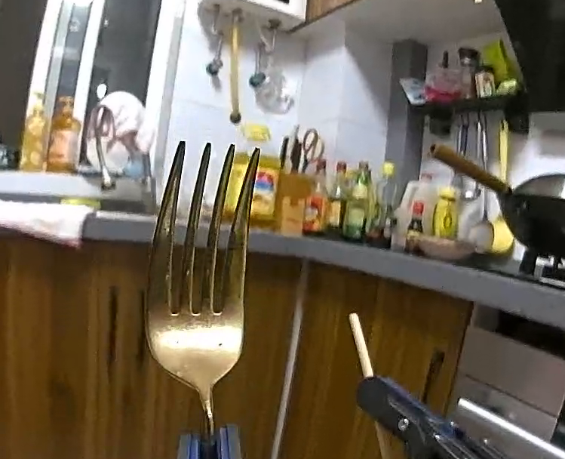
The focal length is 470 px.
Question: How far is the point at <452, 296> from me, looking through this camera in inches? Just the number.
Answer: 28.0

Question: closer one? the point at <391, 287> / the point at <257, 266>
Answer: point at <391, 287>

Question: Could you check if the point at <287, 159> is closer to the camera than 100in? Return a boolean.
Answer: True

